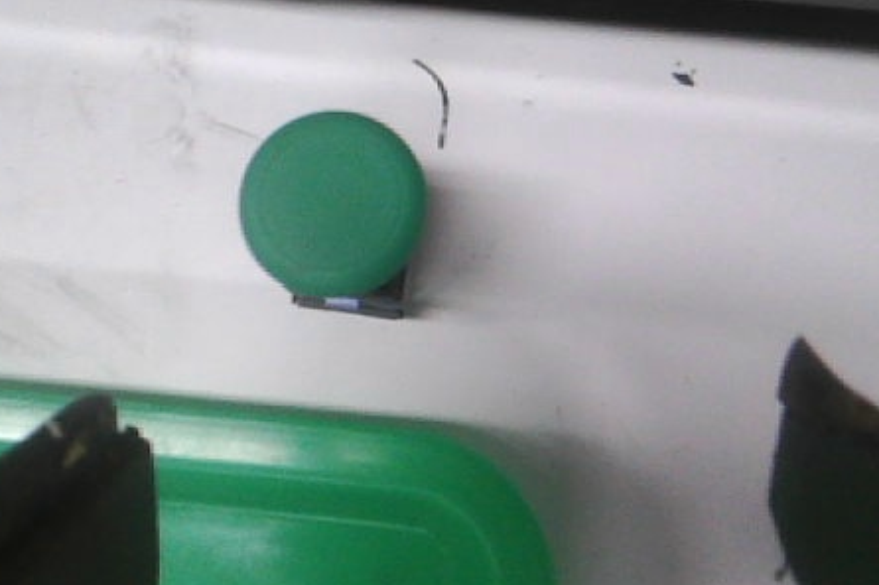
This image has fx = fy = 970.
**What's the depth to the green cap at <332, 186>?**
Looks like 19.6 centimeters.

**Before I do anything, I need to know how wide the green cap at <332, 186> is.**
Approximately 3.7 centimeters.

